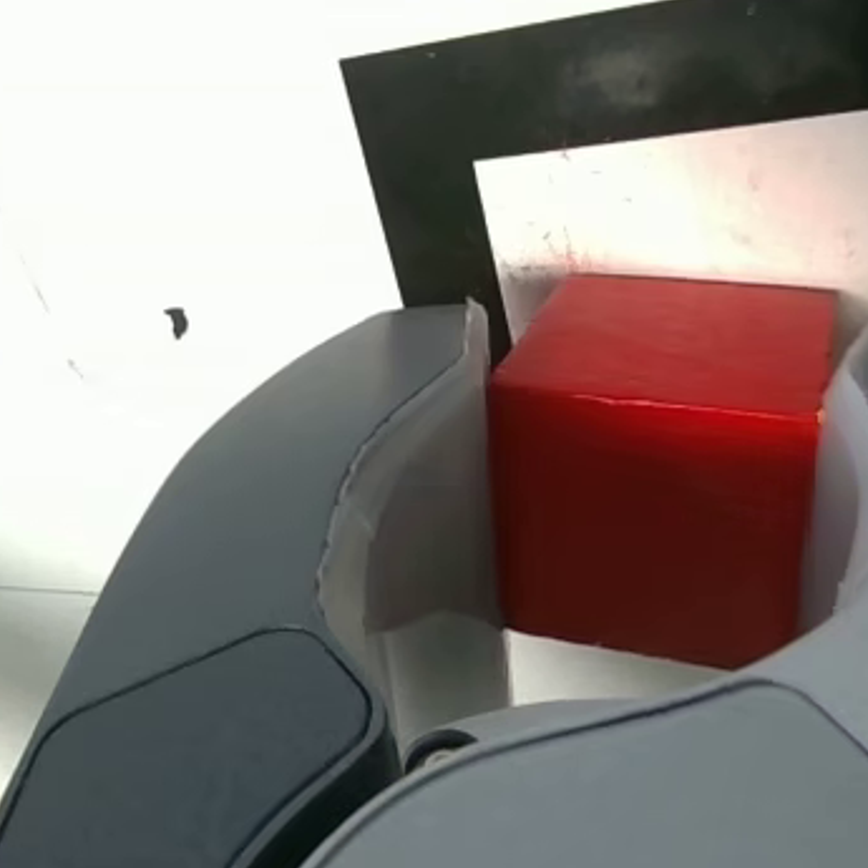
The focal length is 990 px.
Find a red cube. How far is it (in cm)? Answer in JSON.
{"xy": [655, 403], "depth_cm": 11.7}
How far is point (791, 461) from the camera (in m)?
0.113
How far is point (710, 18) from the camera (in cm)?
13.2
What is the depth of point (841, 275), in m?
0.144
